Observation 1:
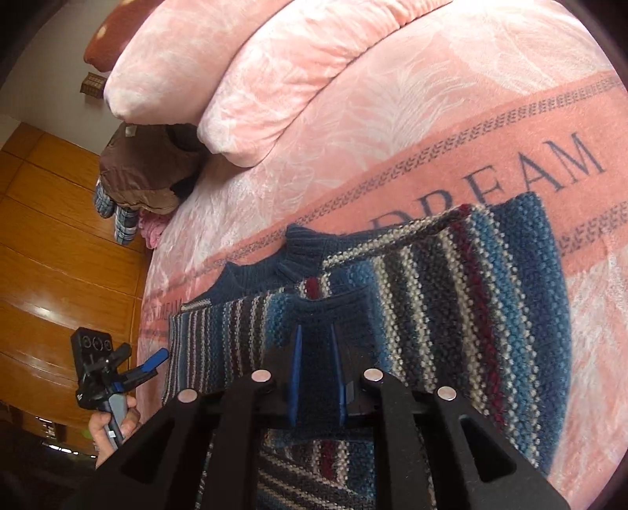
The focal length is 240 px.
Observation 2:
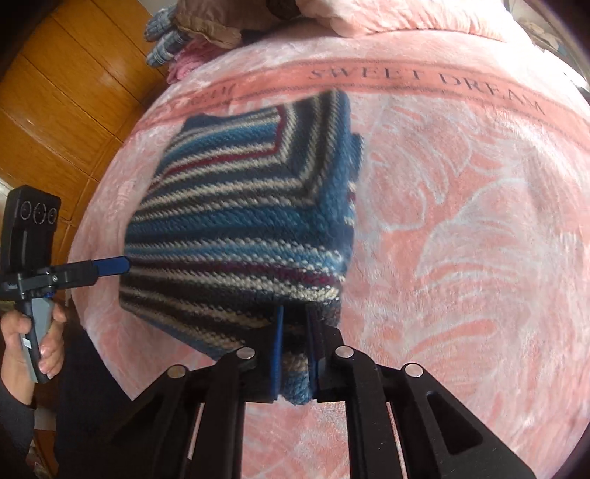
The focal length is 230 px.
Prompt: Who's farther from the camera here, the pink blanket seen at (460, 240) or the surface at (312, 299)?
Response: The pink blanket seen at (460, 240)

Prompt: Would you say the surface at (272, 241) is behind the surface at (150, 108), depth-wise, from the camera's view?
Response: No

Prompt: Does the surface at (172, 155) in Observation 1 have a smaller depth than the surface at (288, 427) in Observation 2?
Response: No

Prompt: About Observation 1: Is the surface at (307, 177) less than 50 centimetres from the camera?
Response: Yes

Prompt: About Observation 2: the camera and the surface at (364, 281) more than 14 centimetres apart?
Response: Yes

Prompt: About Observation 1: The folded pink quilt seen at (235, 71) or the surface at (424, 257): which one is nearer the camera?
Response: The surface at (424, 257)

